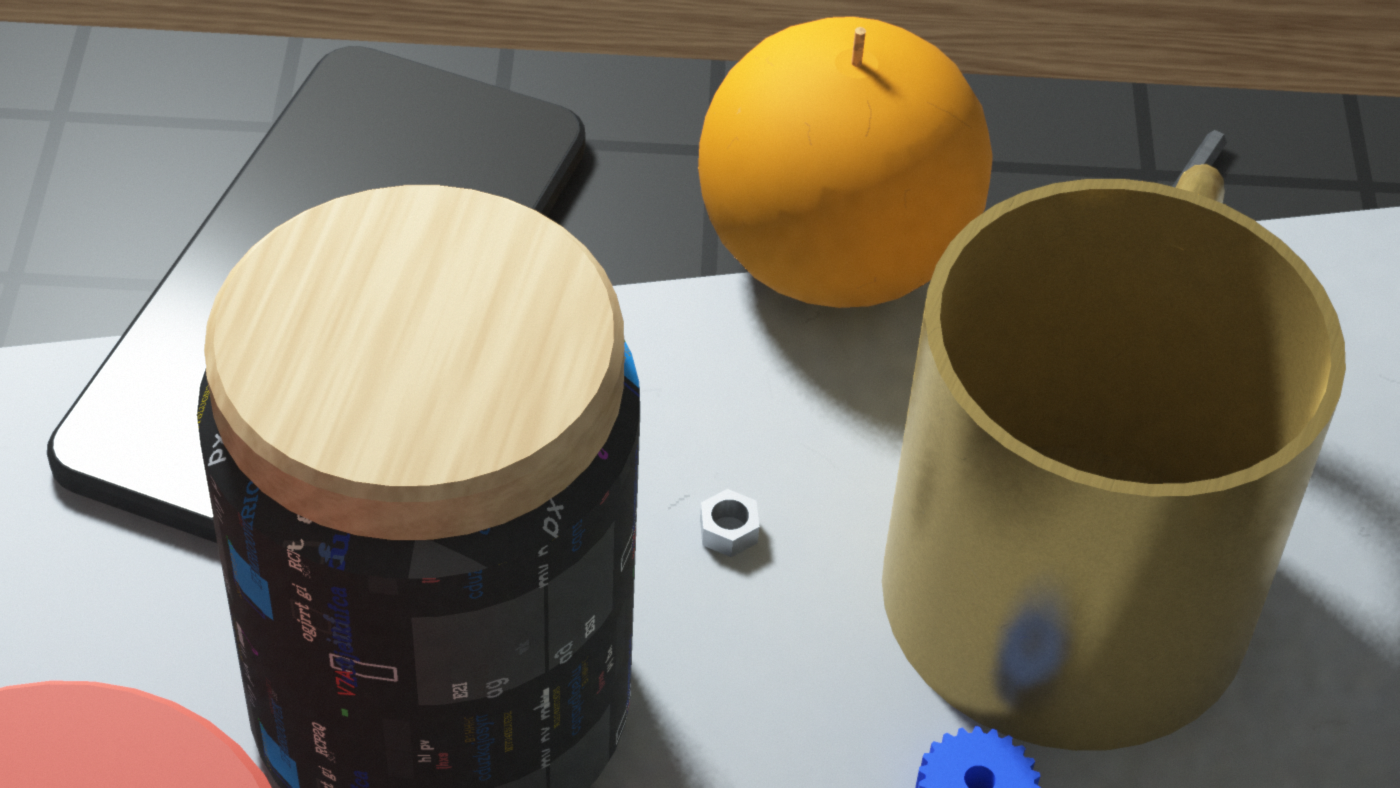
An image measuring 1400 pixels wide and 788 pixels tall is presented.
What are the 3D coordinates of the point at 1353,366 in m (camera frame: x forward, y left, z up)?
(0.629, -0.162, 0.007)

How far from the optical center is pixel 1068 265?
0.55 m

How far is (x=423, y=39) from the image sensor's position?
76.22 inches

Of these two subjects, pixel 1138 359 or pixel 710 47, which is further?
pixel 710 47

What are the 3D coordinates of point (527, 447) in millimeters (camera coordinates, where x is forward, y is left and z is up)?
(445, 30, -9)

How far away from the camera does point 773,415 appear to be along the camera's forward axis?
24.07 inches

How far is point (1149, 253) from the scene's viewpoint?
1.803ft

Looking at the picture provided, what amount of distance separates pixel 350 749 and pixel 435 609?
0.06 metres

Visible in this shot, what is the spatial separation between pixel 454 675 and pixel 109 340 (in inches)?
7.28

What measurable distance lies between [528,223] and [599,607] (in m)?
0.07

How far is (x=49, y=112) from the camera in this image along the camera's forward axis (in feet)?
2.19

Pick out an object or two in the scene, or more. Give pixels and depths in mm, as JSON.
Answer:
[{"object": "jar", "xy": [425, 494], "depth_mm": 438}]

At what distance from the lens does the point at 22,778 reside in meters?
0.39

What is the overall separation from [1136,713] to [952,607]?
0.05 meters

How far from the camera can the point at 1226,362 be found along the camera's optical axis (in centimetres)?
55.8

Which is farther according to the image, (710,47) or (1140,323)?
(710,47)

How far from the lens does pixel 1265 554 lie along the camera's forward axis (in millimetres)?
519

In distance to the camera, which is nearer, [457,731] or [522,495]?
[522,495]
